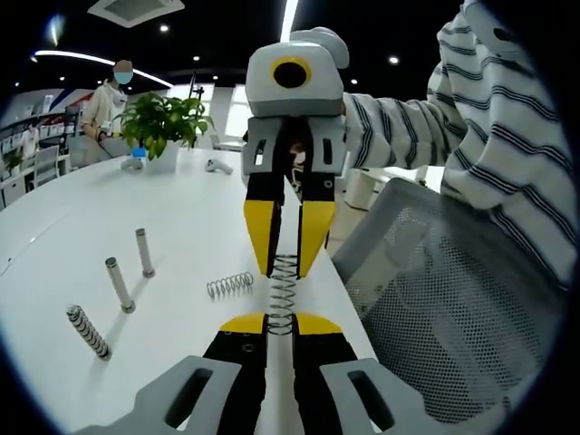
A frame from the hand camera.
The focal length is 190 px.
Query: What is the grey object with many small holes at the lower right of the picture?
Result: It is a grey plastic basket or bin with perforated sides.
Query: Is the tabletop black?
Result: No, the tabletop is white.
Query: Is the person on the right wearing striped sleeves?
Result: Yes, the person's sleeves have dark stripes on a light background.
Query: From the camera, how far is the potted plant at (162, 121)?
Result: about 49.8 cm
